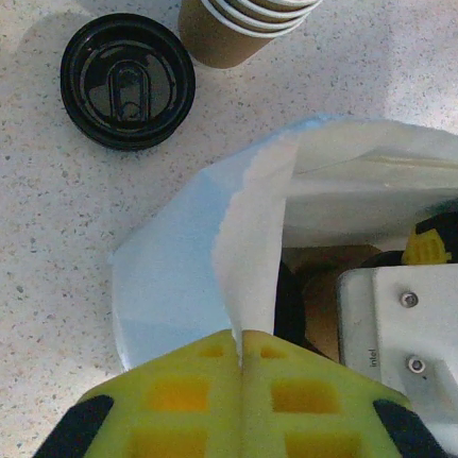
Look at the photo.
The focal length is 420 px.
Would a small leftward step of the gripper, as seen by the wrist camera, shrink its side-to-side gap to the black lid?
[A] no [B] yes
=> [B] yes
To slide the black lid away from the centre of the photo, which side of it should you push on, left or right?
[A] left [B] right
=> [B] right
